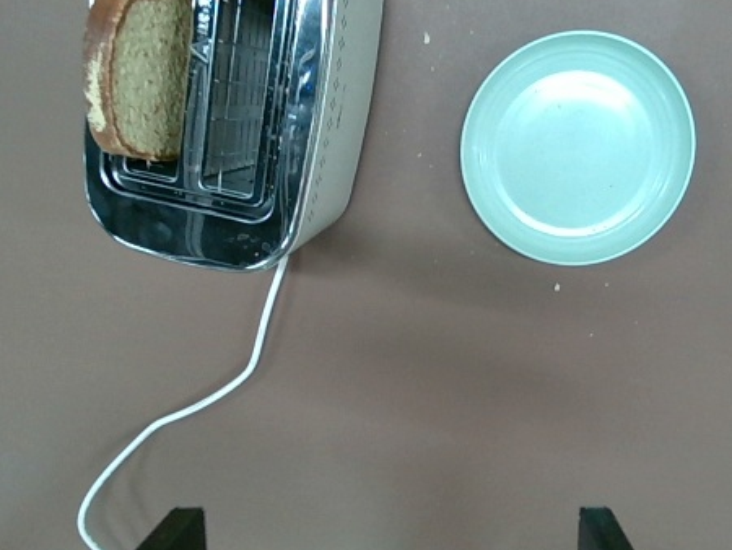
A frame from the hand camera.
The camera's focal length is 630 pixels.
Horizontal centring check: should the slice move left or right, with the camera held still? right
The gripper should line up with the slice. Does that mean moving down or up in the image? up
